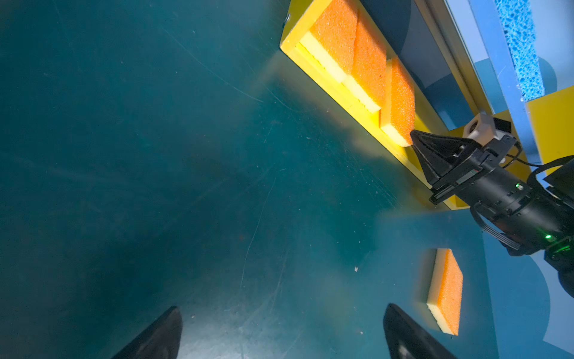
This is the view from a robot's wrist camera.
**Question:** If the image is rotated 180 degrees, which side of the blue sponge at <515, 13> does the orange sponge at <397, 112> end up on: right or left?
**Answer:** right

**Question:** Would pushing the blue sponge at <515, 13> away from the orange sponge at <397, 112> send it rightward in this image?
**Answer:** yes

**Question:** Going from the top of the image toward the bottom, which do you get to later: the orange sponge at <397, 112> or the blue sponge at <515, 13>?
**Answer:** the orange sponge

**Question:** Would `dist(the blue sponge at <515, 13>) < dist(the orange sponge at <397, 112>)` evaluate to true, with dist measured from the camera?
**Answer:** yes

